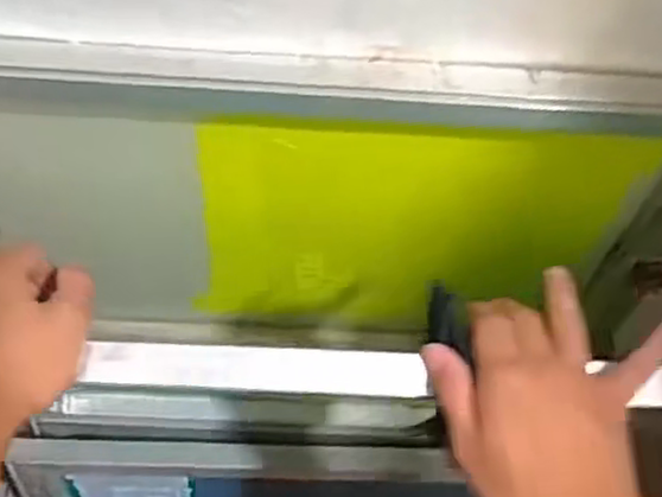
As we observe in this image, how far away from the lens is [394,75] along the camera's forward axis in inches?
22.85

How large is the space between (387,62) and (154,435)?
55.8 centimetres

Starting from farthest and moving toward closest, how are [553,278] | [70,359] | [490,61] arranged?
[490,61], [553,278], [70,359]

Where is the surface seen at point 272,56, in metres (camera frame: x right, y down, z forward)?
(-0.040, -0.130, 0.569)

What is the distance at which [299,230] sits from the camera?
773mm

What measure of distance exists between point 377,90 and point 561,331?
0.209 m

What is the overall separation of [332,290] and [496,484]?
1.491ft

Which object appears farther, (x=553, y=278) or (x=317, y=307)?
(x=317, y=307)

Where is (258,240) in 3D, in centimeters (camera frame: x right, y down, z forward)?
(-6.9, -0.8, 78.2)

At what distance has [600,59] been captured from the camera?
57.6cm

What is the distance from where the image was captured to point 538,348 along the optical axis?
472mm

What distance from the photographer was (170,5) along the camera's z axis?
1.747 feet

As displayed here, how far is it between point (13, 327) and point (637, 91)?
1.433 ft

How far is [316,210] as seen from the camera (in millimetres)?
754

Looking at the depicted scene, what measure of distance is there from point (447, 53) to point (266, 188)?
0.224m

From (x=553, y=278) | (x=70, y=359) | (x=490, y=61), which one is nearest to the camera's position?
(x=70, y=359)

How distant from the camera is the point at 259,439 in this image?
978 mm

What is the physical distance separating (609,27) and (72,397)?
2.120ft

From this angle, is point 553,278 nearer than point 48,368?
No

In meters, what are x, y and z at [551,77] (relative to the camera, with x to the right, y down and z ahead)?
(0.149, -0.115, 0.574)

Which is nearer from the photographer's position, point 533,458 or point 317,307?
point 533,458

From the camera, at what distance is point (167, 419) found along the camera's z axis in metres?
0.945

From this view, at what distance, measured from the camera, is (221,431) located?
97.2 centimetres
